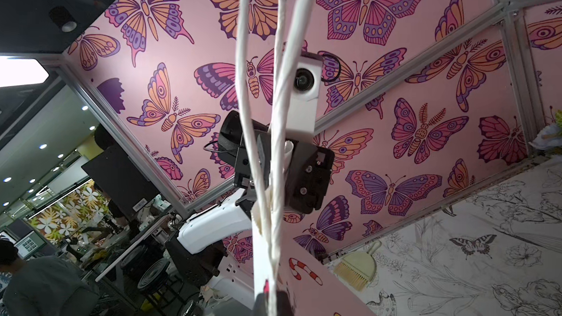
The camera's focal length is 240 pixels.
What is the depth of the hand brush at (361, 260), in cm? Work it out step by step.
Actual size ≈ 8.9 cm
Edges: (351, 252), (375, 271)
Size in the image = sqrt((375 - 351)^2 + (271 - 252)^2) = 31 px
Depth = focal length * actual size / size in the image = 240 * 8.9 / 31 = 68.9 cm
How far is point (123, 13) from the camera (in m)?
0.617
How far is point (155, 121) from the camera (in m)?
0.723
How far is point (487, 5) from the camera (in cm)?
56.5
